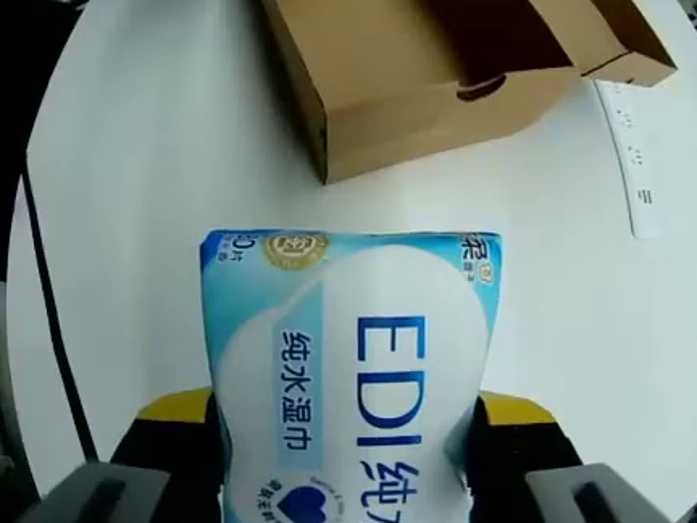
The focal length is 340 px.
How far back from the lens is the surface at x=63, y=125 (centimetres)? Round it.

~21 cm

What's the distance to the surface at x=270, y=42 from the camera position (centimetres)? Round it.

~22 cm

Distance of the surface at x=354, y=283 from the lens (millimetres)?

~85 mm

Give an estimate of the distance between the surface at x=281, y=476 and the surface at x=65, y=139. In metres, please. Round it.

~0.31 m

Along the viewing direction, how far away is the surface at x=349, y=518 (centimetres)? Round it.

~8 cm

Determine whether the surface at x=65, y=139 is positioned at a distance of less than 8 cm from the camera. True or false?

False

